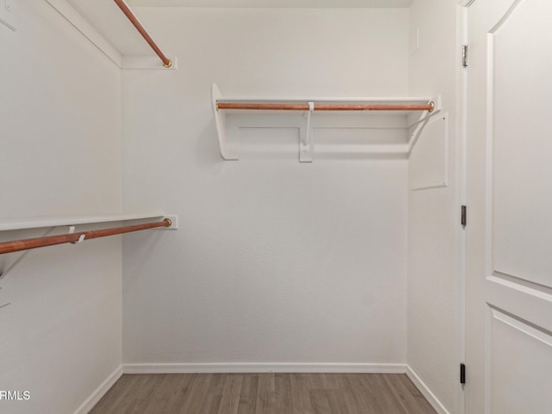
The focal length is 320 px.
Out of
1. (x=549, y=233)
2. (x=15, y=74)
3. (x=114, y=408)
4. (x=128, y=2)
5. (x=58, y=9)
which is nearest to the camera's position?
(x=549, y=233)

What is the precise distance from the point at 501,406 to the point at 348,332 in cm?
95

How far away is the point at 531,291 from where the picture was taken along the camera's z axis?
110 cm

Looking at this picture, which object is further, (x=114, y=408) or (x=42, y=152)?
(x=114, y=408)

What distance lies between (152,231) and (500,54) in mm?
2025

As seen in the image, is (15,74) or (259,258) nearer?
(15,74)

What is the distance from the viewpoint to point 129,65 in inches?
80.5

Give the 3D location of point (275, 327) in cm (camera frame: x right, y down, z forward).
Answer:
(-1, 80, 209)

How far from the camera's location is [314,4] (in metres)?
2.03

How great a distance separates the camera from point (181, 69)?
6.78 feet

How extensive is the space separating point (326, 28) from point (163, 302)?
6.89 ft

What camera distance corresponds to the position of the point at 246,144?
209 centimetres

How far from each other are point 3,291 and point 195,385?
4.01 feet

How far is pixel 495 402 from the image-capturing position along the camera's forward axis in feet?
4.17

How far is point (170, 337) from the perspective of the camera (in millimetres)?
2074

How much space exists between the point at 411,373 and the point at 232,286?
1.27 m

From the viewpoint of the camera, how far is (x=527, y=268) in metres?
1.11

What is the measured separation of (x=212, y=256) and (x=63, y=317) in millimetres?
866

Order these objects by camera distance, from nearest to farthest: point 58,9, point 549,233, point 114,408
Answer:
point 549,233
point 58,9
point 114,408

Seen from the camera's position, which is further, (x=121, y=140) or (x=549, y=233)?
(x=121, y=140)

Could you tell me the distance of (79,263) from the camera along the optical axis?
5.23 ft

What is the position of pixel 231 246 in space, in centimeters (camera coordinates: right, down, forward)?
(-30, 26, 209)

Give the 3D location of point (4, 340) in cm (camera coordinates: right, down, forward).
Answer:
(-100, 49, 115)
